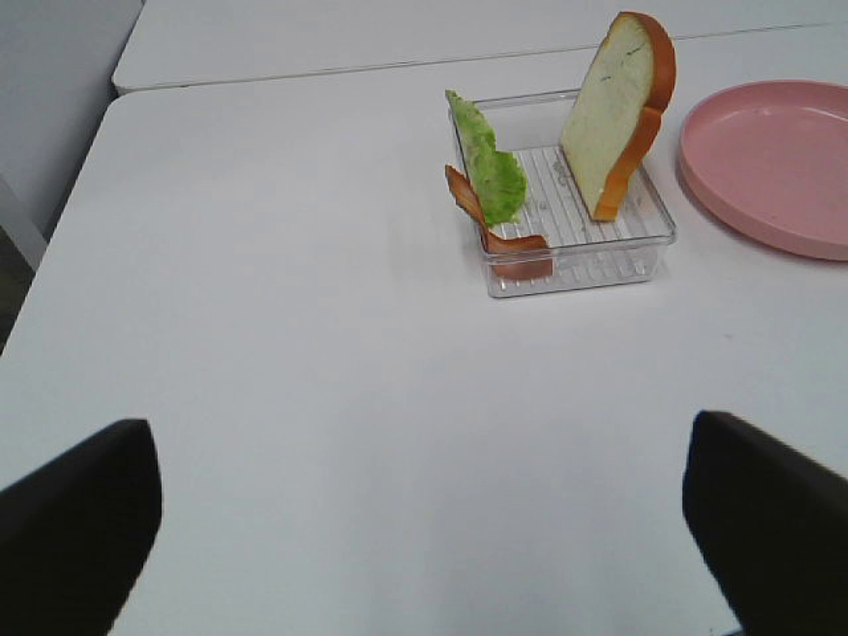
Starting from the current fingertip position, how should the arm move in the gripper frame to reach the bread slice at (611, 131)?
right by 14.9cm, up by 0.8cm, forward by 40.1cm

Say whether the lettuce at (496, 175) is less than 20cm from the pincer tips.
no

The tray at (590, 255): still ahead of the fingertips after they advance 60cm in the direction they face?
no

